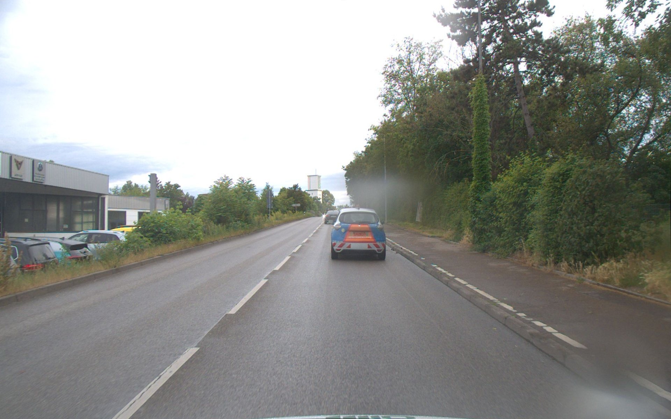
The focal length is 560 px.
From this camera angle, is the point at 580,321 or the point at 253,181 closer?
the point at 580,321

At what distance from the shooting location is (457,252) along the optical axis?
1831 cm

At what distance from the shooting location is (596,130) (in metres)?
26.1

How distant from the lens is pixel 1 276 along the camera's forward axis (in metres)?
10.6

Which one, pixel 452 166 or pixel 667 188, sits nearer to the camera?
pixel 667 188

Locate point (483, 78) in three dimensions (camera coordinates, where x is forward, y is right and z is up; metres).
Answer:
(22.79, 5.74, 4.94)

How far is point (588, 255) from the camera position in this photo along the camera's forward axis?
11.4 meters

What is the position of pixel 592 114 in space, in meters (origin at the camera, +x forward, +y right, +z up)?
(25.60, 11.42, 3.96)

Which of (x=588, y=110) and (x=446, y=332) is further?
(x=588, y=110)

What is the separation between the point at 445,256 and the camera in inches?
679

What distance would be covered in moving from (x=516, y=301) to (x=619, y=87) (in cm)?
1966

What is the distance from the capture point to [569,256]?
11.7m

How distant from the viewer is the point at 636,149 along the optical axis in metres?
29.6

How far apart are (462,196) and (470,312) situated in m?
22.1

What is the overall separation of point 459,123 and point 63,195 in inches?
1092

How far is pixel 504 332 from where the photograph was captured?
7144 millimetres

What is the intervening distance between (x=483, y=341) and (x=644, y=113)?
2922 centimetres

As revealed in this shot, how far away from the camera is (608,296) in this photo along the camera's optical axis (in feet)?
29.5

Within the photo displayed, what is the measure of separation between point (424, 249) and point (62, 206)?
30.4 m

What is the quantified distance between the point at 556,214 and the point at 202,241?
14.6 metres

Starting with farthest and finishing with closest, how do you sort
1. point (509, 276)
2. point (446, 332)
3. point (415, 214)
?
1. point (415, 214)
2. point (509, 276)
3. point (446, 332)

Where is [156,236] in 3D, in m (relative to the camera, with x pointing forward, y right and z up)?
(20.25, -6.63, -1.05)

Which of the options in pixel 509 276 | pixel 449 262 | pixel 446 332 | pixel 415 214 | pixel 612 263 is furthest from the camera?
pixel 415 214
